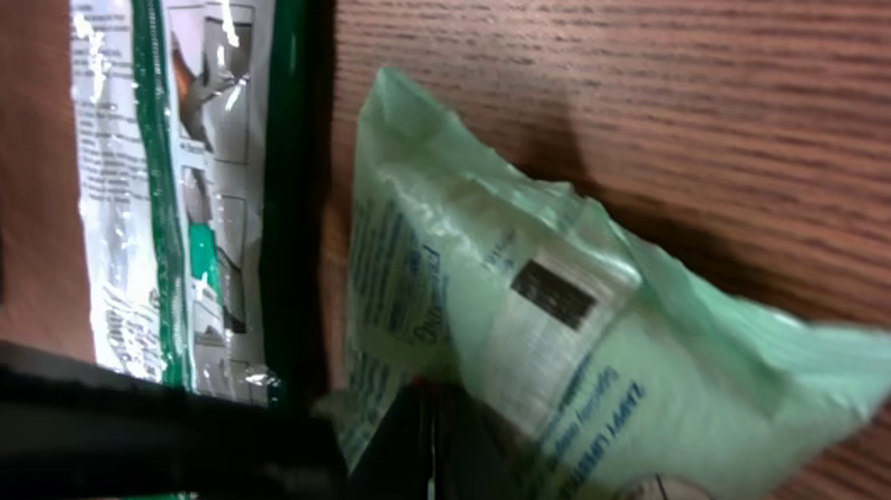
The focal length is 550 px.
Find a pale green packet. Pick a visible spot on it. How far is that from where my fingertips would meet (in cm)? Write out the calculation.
Where the fingertips would meet: pixel (433, 407), depth ≈ 9.5 cm
Pale green packet: pixel (669, 393), depth ≈ 7.4 cm
Forward = object depth - fingertip depth = 7.4 - 9.5 = -2.1 cm
Right of the fingertips ≈ 3.2 cm
Down from the fingertips ≈ -1.0 cm
Total distance = sqrt(forward^2 + right^2 + down^2) = sqrt((-2.1)^2 + 3.2^2 + (-1.0)^2) = 4.0 cm
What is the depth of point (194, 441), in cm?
10.2
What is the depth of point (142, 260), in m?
0.20
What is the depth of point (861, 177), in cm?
7.4
